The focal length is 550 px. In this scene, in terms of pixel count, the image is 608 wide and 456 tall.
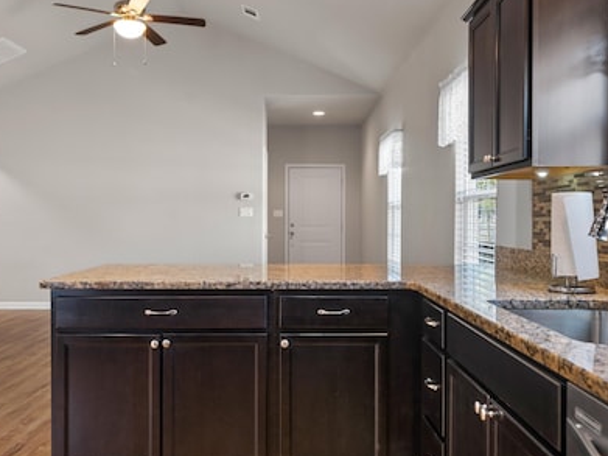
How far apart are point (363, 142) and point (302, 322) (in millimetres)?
6879

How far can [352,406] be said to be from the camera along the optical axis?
7.51 ft

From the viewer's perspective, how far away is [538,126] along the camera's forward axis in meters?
1.96

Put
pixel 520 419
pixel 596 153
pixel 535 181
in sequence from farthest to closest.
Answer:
pixel 535 181, pixel 596 153, pixel 520 419

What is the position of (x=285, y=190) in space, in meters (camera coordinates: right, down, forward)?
(-0.32, -0.62, 9.17)

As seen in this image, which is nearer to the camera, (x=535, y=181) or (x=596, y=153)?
(x=596, y=153)

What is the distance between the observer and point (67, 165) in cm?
665

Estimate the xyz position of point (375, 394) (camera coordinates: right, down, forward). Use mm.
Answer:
(287, 675, 2287)

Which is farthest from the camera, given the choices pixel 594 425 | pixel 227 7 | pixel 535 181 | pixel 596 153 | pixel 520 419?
pixel 227 7

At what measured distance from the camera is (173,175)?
22.0 feet

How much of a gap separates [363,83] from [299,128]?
2604mm

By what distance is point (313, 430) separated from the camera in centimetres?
229

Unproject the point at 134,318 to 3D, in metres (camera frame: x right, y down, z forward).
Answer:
(-0.69, 0.37, 2.23)

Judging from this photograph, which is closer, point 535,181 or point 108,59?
point 535,181

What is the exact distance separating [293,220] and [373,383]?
6938mm

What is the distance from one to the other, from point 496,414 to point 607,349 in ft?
1.35

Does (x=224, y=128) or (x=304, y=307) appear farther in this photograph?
(x=224, y=128)

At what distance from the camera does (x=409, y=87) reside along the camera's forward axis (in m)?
5.15

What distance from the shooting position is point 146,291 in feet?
7.31

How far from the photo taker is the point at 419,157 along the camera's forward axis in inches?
192

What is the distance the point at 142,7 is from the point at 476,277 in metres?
3.08

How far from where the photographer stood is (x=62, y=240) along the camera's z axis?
6644 millimetres

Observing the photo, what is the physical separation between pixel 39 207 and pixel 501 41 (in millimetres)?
6030
